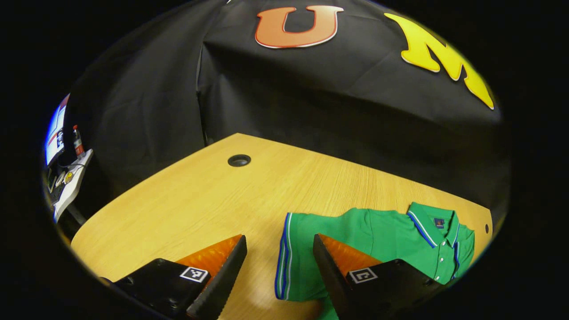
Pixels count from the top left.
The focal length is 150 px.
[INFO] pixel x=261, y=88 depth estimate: 353 millimeters
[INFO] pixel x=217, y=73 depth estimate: 373 millimeters
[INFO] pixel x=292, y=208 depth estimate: 210 millimeters
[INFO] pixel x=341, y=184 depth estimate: 258 millimeters
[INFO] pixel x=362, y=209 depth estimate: 195 millimeters
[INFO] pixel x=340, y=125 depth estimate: 312 millimeters
